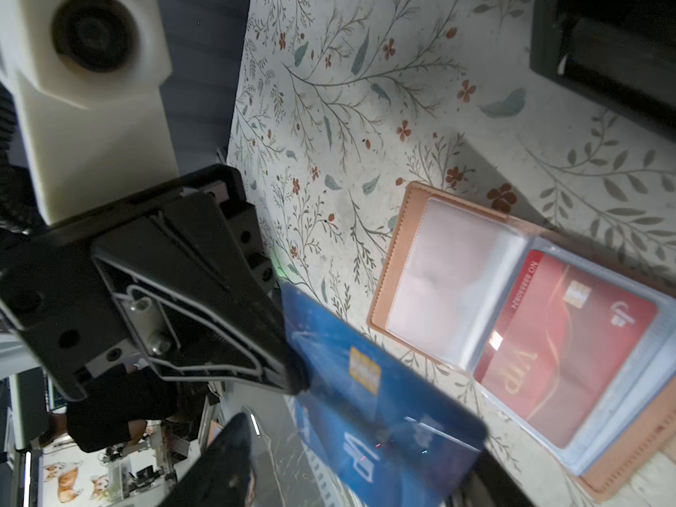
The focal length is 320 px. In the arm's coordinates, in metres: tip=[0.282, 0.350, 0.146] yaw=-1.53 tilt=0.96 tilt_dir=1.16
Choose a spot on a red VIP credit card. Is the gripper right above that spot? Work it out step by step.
Red VIP credit card: pixel (570, 326)
Where the gripper would land: (534, 339)
Error right in the image ~ 0.015 m
Error up in the image ~ 0.010 m
Image right, in the arm's axes = (cos(yaw), sin(yaw)) = (cos(-1.53), sin(-1.53)) = (0.041, -0.999)
Image up, in the arm's axes = (-sin(yaw), cos(yaw)) = (0.999, 0.041)
Move = error right * image right + error up * image up = 0.015 * (0.041, -0.999) + 0.010 * (0.999, 0.041) = (0.011, -0.015) m
Target = tip + move = (0.282, 0.350) + (0.011, -0.015) = (0.293, 0.335) m
Distance to move = sqrt(0.011**2 + (-0.015)**2) = 0.019 m
Lined up (within 0.02 m)? 0.019 < 0.02, so yes
